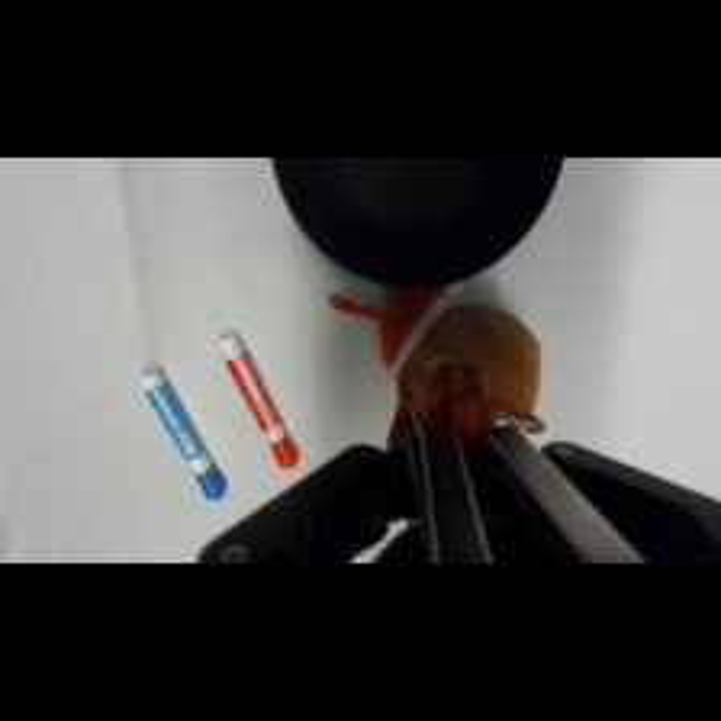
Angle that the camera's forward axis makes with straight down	13 deg
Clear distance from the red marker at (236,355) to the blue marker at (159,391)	5.3 cm
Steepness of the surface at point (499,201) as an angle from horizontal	62 deg
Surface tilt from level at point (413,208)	1 deg
